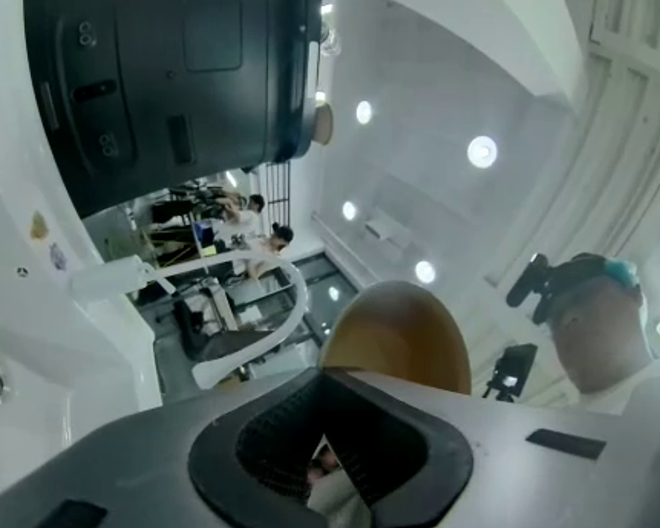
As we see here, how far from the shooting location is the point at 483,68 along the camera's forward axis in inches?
85.36

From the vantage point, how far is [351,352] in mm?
146

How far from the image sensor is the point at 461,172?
3177 millimetres

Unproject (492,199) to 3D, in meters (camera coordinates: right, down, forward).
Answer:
(2.329, -0.898, 2.915)

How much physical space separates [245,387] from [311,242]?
685.3 centimetres

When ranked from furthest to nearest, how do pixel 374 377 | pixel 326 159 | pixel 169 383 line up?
pixel 326 159, pixel 169 383, pixel 374 377

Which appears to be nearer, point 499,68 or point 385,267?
point 499,68

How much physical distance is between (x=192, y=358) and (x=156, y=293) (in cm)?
58.4

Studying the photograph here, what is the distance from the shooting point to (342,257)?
6391 mm

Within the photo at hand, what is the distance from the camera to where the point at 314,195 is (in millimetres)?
6480

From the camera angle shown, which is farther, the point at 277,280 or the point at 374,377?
the point at 277,280

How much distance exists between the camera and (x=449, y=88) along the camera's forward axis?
8.830 ft

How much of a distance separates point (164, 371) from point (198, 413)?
84.93 inches

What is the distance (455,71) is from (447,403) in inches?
159.75

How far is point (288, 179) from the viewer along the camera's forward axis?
5679 millimetres

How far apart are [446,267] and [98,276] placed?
14.558ft

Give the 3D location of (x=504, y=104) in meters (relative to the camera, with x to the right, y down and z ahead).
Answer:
(2.234, -1.975, 2.202)

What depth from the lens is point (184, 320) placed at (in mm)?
1377

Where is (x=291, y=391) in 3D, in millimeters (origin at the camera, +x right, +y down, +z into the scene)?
(-15, 51, 85)

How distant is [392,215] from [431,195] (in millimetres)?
1040

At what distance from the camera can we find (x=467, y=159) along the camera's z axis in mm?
3008

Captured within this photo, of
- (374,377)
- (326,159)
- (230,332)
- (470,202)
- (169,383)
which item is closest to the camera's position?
(374,377)

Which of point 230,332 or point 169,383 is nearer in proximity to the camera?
point 230,332
